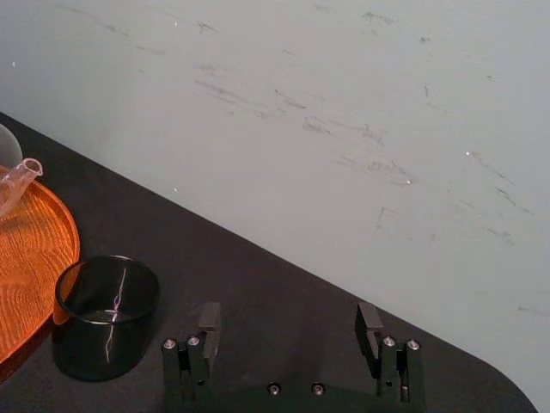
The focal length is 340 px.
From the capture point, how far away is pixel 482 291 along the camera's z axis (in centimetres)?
39.1

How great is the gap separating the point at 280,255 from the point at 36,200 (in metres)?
0.29

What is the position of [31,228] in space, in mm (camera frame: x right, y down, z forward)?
(-240, 16, 328)

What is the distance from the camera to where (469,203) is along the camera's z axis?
1.191ft

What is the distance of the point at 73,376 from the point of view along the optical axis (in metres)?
0.23

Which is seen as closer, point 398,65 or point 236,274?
point 398,65

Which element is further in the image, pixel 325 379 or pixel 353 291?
pixel 353 291

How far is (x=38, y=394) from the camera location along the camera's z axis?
0.21m

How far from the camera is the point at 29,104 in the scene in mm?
500

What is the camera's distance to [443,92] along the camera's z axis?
335mm

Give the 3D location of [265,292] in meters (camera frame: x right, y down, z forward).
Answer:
(-0.012, 0.090, 0.378)

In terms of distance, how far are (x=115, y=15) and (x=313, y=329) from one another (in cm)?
43.8

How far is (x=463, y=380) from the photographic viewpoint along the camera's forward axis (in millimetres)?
367

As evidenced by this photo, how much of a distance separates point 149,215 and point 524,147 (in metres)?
0.42

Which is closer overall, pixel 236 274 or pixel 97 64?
pixel 236 274

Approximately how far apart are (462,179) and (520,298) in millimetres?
156

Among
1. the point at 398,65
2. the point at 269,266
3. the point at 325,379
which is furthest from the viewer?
the point at 269,266

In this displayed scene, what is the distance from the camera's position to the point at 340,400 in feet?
0.39

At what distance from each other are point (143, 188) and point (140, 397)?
0.30 meters

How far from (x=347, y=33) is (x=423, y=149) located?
0.469ft

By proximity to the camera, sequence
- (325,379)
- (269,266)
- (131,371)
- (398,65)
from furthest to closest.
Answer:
(269,266) → (398,65) → (325,379) → (131,371)

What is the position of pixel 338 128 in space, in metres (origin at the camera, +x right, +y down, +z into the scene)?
(0.068, -0.093, 0.378)

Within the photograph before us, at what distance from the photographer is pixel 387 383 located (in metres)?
0.14
